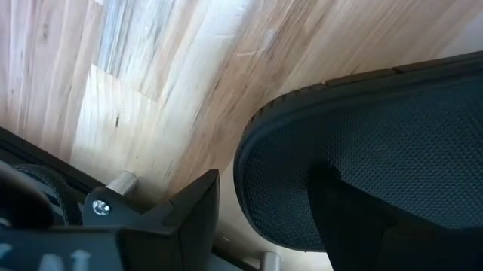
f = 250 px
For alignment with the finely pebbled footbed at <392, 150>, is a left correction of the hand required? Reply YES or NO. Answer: NO
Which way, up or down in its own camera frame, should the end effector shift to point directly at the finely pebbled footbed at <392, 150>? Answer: up
